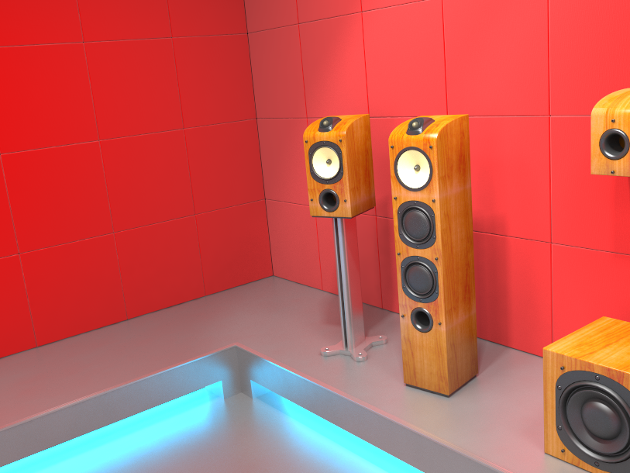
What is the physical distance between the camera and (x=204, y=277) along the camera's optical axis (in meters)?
4.08

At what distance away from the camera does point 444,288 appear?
2519 mm

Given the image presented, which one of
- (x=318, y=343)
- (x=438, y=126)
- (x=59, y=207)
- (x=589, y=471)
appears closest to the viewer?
(x=589, y=471)

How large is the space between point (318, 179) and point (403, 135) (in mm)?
532

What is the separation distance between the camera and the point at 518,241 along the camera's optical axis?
9.39 ft

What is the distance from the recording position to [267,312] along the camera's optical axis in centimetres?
373

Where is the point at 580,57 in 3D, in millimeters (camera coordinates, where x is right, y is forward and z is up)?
(951, 2480, 640)

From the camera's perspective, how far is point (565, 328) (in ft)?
9.11

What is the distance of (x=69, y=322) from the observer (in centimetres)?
361

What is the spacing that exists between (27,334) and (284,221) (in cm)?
157

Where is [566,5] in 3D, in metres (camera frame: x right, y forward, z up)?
(0.90, 2.48, 0.83)

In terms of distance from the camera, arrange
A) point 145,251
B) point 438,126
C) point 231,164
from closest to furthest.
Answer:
point 438,126
point 145,251
point 231,164

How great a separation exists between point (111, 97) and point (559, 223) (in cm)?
232

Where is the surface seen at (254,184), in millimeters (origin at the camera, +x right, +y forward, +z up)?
(-373, 4222, 317)

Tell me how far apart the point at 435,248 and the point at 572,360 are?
0.64 m

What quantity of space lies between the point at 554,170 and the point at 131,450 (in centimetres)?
208

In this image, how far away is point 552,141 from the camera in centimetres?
264

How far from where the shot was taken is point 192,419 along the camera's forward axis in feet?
10.3

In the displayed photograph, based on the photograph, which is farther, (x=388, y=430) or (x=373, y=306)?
(x=373, y=306)

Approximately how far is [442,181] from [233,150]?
193cm

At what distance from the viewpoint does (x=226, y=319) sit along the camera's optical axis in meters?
3.69

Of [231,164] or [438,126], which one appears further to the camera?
[231,164]

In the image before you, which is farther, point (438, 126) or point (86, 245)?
point (86, 245)
